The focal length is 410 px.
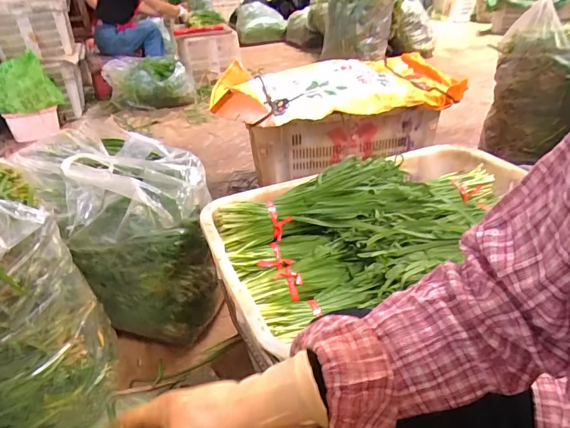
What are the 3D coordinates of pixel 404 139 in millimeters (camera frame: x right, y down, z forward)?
(384, -237, 1363)

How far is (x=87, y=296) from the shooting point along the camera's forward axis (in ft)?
2.62

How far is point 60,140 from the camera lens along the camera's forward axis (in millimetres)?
1027

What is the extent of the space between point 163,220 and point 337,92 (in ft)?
2.42

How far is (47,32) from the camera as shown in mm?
2159

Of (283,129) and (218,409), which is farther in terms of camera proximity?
(283,129)

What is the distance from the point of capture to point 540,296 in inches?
11.16

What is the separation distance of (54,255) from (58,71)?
1.84 metres

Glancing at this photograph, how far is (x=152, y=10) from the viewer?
2.58 meters

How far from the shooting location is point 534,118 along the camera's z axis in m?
1.35

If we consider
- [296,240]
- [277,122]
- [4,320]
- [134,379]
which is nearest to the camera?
[4,320]

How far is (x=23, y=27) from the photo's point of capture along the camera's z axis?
208.4 centimetres

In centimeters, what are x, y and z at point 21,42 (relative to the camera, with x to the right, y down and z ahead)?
(-138.5, -89.7, 212.7)

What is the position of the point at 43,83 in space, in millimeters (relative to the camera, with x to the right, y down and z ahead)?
(-1281, -691, 2147)

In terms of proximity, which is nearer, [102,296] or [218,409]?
[218,409]

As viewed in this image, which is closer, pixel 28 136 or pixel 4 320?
pixel 4 320

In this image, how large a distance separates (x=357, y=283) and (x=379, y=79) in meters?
0.86

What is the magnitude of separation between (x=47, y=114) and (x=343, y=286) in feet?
6.80

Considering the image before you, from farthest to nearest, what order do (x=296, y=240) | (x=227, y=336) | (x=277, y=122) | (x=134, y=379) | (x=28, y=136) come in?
(x=28, y=136), (x=277, y=122), (x=227, y=336), (x=134, y=379), (x=296, y=240)

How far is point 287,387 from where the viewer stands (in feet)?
1.01

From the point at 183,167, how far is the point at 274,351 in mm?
575

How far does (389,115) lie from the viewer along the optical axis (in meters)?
1.28

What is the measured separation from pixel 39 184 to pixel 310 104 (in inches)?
29.93
